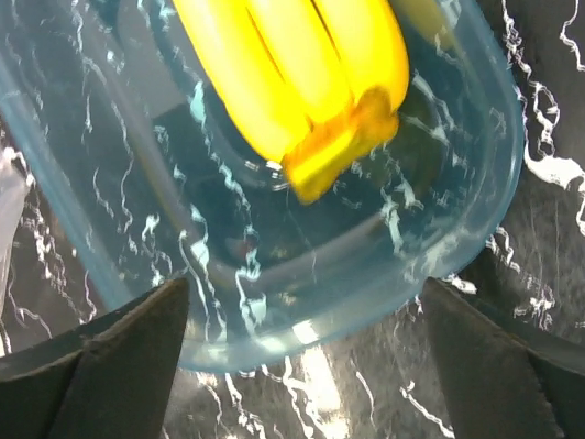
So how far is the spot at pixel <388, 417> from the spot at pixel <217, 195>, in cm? 20.1 cm
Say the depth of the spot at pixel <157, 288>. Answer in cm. Somewhere near 13.3 cm.
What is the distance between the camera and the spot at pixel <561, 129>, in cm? It's 24.4 cm away.
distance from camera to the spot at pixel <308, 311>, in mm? Around 306 mm.
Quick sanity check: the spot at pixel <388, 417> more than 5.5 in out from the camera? yep
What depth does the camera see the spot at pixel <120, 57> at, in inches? Roughly 13.2 in from the viewpoint.
